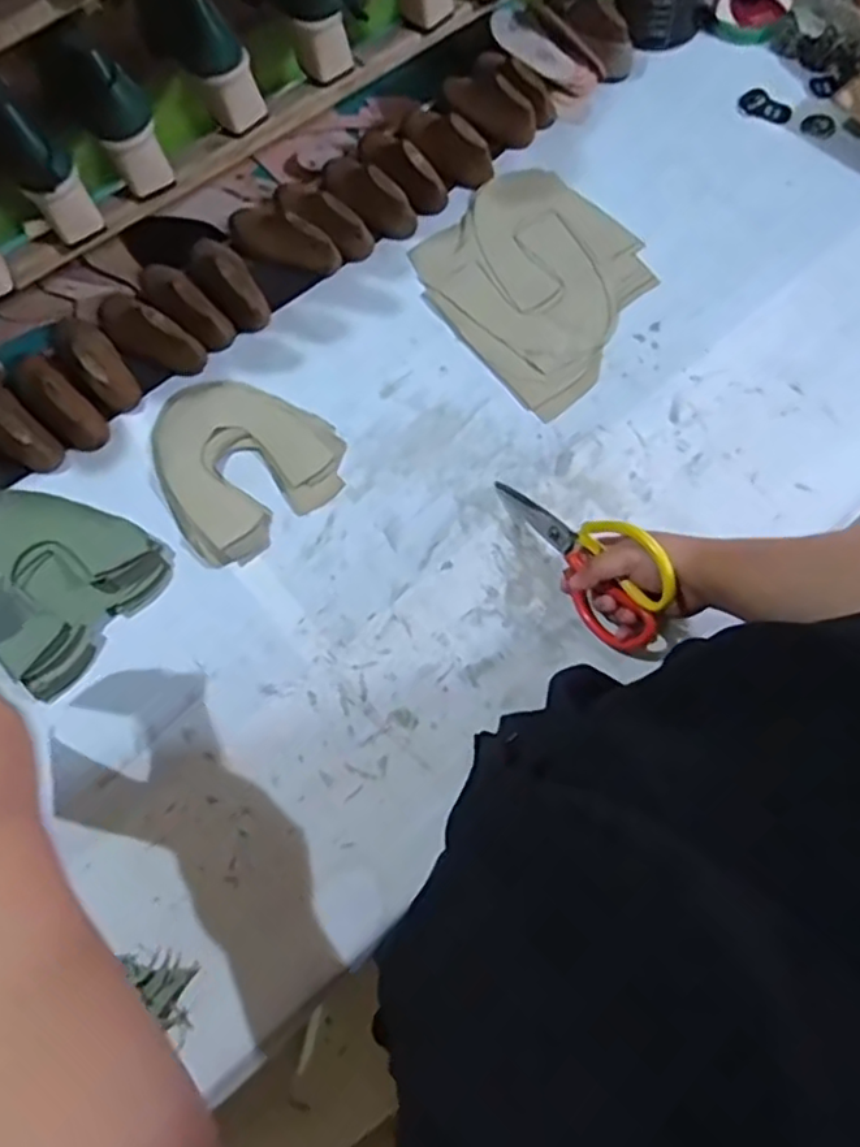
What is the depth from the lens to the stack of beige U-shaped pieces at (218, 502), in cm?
78.3
